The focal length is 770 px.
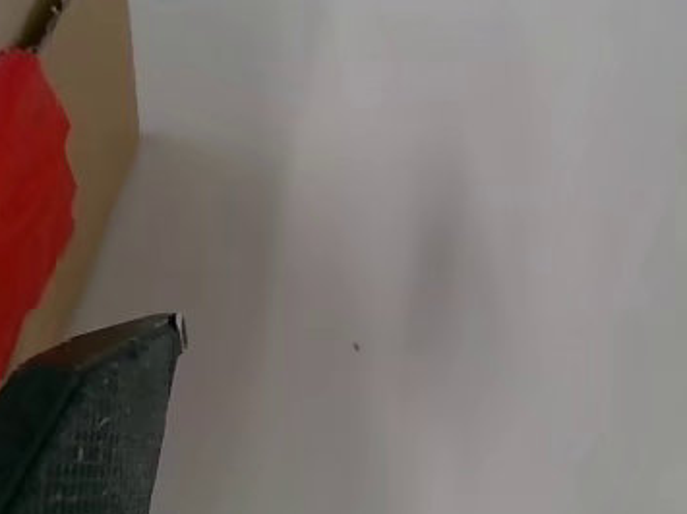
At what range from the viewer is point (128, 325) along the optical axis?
93 millimetres

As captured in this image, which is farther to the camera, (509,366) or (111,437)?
(509,366)

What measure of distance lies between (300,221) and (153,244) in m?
0.034

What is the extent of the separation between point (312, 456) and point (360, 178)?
0.241ft

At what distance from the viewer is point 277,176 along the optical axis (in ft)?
0.637

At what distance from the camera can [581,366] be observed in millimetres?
162

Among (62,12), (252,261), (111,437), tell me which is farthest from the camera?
(252,261)

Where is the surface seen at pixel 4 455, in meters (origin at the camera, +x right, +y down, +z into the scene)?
(-0.028, 0.016, 0.065)

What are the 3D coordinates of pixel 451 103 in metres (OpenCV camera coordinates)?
(0.030, -0.042, 0.209)

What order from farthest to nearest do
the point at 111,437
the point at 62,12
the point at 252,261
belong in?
1. the point at 252,261
2. the point at 62,12
3. the point at 111,437

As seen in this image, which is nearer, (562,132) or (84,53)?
(84,53)

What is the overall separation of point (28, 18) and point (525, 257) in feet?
0.373

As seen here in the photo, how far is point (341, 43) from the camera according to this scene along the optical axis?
222mm

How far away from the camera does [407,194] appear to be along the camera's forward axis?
19.1cm

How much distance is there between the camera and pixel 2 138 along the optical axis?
4.93 inches

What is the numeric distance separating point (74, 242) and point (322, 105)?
7.6cm

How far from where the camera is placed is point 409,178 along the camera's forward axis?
0.636 feet

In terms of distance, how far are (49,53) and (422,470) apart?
0.102 meters

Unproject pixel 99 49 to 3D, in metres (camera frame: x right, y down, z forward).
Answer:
(-0.049, -0.042, 0.160)

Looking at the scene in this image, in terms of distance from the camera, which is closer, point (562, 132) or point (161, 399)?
point (161, 399)

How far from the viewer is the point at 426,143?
0.200 m

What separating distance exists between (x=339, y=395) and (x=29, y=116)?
7.8 cm

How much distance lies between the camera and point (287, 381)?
16.2 centimetres
